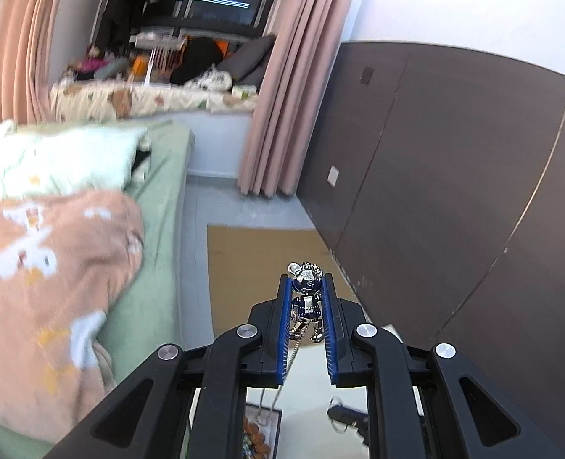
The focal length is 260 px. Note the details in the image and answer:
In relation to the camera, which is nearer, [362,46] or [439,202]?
[439,202]

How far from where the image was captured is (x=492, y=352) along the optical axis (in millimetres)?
523

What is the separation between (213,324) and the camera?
3.078ft

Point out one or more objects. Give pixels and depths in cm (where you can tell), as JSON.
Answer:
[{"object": "bedding", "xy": [43, 275]}, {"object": "jewelry box", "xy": [261, 447]}, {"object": "silver-and-blue figurine pendant", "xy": [307, 304], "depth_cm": 11.6}]

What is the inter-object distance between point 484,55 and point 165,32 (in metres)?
2.50

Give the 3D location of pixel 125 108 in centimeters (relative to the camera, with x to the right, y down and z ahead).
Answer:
(-101.1, -74.2, 128.6)

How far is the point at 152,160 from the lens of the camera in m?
0.92

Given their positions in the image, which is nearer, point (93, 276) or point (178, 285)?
point (93, 276)

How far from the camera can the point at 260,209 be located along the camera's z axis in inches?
67.53

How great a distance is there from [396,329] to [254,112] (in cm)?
144.0

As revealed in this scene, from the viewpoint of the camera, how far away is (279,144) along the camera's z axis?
1580 mm

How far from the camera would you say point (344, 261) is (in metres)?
1.34

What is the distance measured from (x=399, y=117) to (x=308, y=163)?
889 mm

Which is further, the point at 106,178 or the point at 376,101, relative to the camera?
the point at 376,101

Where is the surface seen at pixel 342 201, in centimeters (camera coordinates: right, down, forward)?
(32.8, -15.2, 137.8)

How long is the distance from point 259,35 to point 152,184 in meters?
2.08

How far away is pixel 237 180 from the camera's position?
1824mm

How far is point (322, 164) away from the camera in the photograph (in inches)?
62.91
